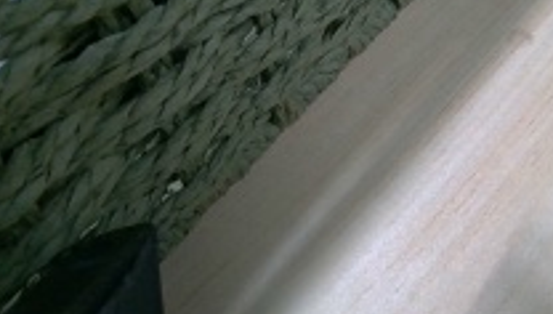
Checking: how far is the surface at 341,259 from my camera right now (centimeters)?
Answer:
11
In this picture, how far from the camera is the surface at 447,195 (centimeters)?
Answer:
11
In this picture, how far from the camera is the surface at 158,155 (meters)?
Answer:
0.09
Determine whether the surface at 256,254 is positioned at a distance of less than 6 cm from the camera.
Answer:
nope
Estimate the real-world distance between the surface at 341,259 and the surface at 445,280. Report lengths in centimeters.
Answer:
2
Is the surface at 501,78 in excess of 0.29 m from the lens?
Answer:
nope
